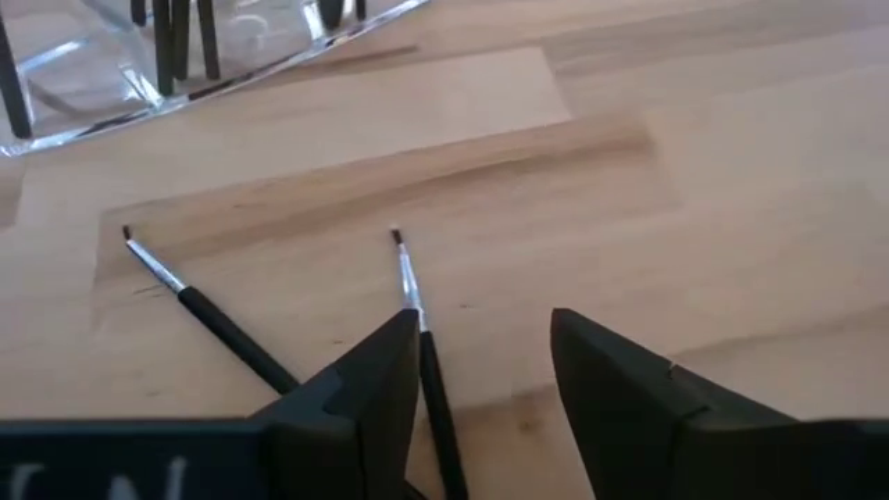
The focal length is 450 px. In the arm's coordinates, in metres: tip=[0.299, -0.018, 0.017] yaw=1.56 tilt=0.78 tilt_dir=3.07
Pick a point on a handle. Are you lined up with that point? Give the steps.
Handle: at (431, 372)
Where the gripper would land if it went straight down: (477, 355)
Gap right in the picture ≈ -0.013 m
Gap up in the picture ≈ -0.006 m
Picture right, in the arm's axes = (cos(yaw), sin(yaw)) = (cos(1.56), sin(1.56)) = (0.011, 1.000)
Picture up, in the arm's axes = (-sin(yaw), cos(yaw)) = (-1.000, 0.011)
Move = gap right × picture right + gap up × picture up = -0.013 × (0.011, 1.000) + (-0.006) × (-1.000, 0.011) = (0.006, -0.013) m
Target = tip + move = (0.299, -0.018) + (0.006, -0.013) = (0.305, -0.031) m
Distance to move = √(0.006² + (-0.013)²) = 0.014 m
Lined up (within 0.02 m)? 0.014 < 0.02, so yes
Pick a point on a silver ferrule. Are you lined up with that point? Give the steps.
Silver ferrule: at (156, 265)
Where the gripper would land if it went straight down: (477, 355)
Gap right in the picture ≈ -0.101 m
Gap up in the picture ≈ 0.027 m
Picture right, in the arm's axes = (cos(yaw), sin(yaw)) = (cos(1.56), sin(1.56)) = (0.011, 1.000)
Picture up, in the arm's axes = (-sin(yaw), cos(yaw)) = (-1.000, 0.011)
Move = gap right × picture right + gap up × picture up = -0.101 × (0.011, 1.000) + 0.027 × (-1.000, 0.011) = (-0.028, -0.101) m
Target = tip + move = (0.299, -0.018) + (-0.028, -0.101) = (0.271, -0.119) m
Distance to move = √((-0.028)² + (-0.101)²) = 0.105 m
Lined up (within 0.02 m)? 0.105 ≥ 0.02, so no
